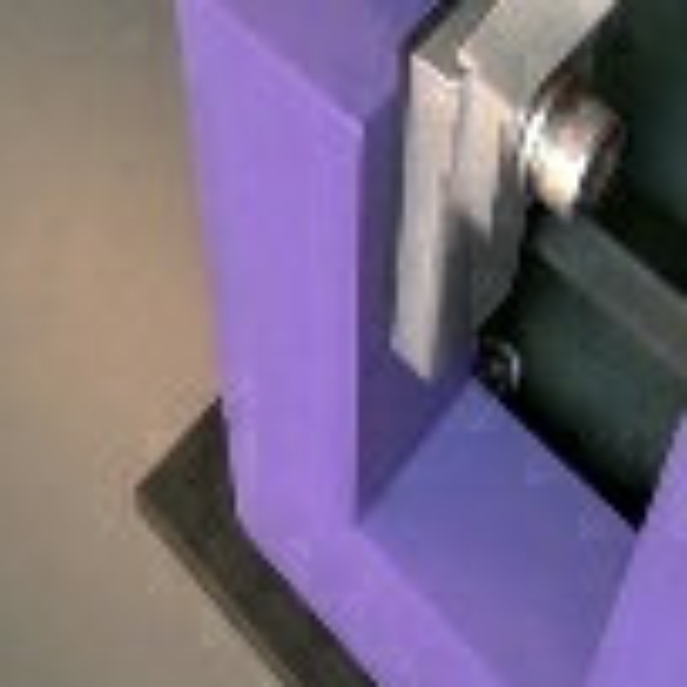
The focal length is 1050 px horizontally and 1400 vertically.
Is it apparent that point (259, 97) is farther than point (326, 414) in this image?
No

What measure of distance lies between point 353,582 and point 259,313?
0.148 ft

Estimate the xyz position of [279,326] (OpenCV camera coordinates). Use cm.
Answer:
(-0.9, -0.2, 14.7)

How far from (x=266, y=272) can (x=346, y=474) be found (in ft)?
0.091

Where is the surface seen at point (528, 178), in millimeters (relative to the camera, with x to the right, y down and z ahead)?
(20, -13, 116)

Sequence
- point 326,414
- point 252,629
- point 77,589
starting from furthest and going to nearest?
point 77,589 > point 252,629 > point 326,414

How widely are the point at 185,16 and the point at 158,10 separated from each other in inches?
4.86

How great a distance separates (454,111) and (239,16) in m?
0.027

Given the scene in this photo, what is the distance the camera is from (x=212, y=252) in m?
0.153

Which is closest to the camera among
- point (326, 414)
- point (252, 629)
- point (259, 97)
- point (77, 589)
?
point (259, 97)

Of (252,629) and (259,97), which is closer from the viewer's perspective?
(259,97)

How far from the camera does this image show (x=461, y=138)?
4.52 inches

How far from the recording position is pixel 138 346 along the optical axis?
25.8 centimetres

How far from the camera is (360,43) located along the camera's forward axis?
0.394 feet

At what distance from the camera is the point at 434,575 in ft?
0.537

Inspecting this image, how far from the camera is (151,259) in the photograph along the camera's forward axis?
0.831 feet

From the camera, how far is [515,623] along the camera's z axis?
16.0 centimetres

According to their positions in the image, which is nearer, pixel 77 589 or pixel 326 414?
pixel 326 414

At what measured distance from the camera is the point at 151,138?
0.824 feet

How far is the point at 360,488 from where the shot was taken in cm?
15.7

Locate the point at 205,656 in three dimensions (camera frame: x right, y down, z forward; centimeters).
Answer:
(-3.4, 5.7, 25.2)

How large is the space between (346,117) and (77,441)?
0.174m

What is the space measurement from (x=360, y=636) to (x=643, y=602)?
0.245 ft
